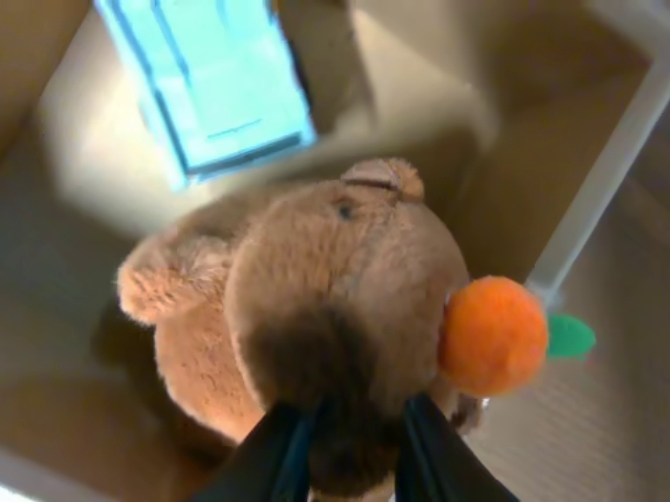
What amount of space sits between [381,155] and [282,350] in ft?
0.470

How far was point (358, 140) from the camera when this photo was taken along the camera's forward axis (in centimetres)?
20.8

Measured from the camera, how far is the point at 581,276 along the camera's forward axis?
22.6cm

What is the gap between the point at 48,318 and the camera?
0.664 ft

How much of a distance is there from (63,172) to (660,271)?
0.293 meters

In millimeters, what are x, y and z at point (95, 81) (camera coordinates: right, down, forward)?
(-102, -72, 195)

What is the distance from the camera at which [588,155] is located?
0.129 metres

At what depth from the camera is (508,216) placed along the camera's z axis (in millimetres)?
158

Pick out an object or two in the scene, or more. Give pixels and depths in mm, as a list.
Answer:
- orange tuft (493, 335): 87 mm

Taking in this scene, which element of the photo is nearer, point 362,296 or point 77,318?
point 362,296

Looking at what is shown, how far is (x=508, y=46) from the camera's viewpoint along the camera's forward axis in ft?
0.534

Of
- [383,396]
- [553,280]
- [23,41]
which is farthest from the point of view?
[23,41]

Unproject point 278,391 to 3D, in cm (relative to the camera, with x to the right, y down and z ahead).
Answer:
(-1.0, 2.6, 8.4)

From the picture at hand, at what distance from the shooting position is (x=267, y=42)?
14.0 cm

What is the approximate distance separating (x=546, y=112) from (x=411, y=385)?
0.454 feet

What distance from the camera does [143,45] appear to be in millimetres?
132

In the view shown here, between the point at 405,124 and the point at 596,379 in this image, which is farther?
the point at 596,379

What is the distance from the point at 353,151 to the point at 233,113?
77 mm
